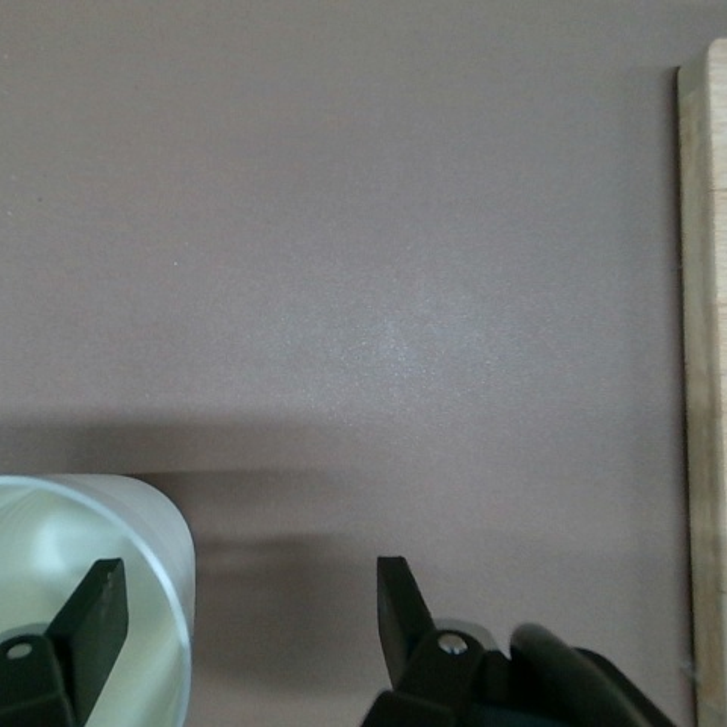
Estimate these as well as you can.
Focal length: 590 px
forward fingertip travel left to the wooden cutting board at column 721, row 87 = 45 millimeters.
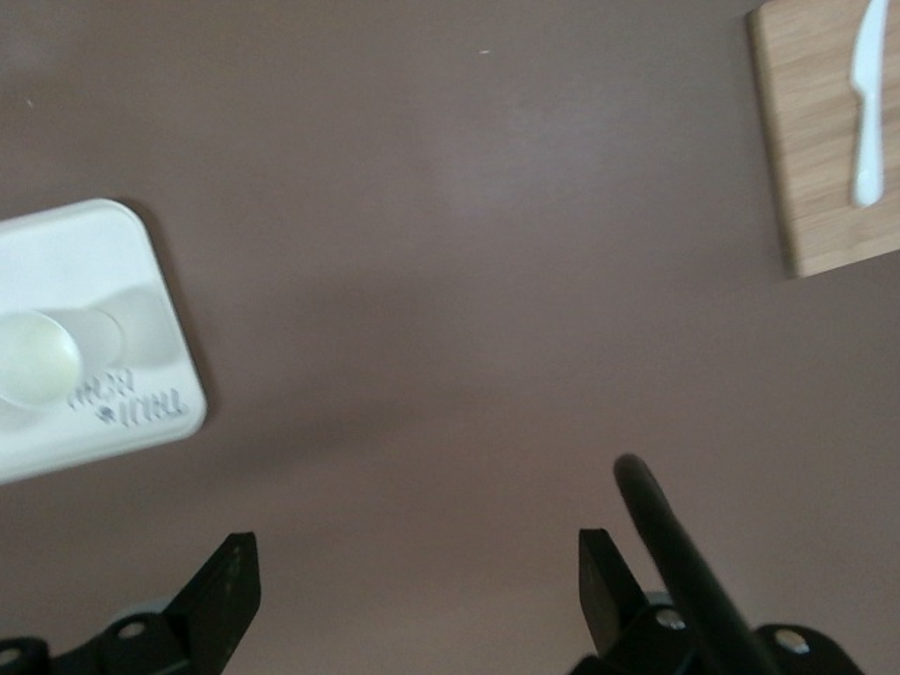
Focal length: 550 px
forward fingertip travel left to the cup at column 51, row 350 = 273 millimeters.
